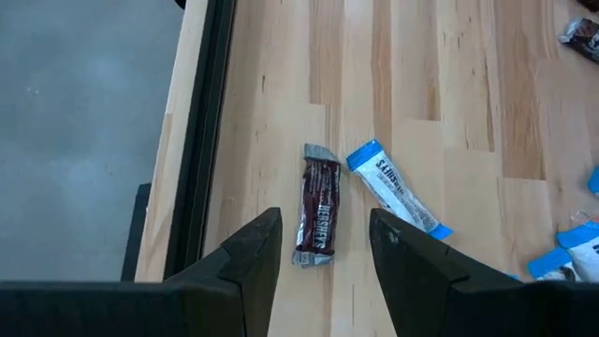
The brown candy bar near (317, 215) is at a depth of 21.9 centimetres.
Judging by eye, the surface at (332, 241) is 21.8 centimetres from the camera.
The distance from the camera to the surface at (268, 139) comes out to 24.1 centimetres.
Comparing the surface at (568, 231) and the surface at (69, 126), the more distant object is the surface at (69, 126).
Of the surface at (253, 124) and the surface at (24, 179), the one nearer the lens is the surface at (253, 124).
